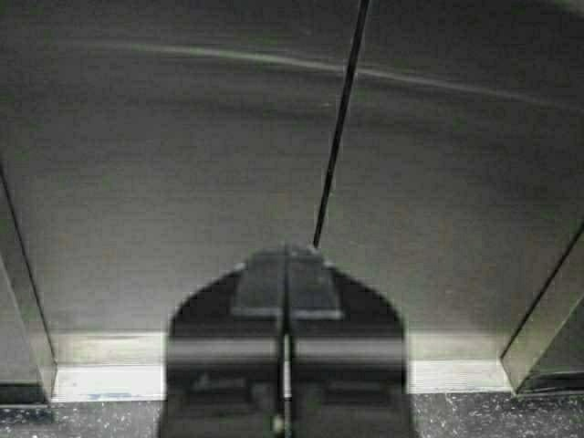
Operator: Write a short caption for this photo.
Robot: Gripper facing closed metal doors
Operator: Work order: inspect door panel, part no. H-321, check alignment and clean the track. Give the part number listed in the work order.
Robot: H-321
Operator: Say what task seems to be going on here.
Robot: The gripper seems to be waiting at, or approaching, a pair of closed elevator-style doors.
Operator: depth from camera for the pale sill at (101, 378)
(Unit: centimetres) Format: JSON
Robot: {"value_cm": 129.2}
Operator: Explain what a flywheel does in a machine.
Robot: A flywheel stores rotational energy and helps keep the machine's speed steady.
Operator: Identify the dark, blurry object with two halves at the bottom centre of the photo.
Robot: It looks like the black gripper of the robot or hand-held device carrying the camera.
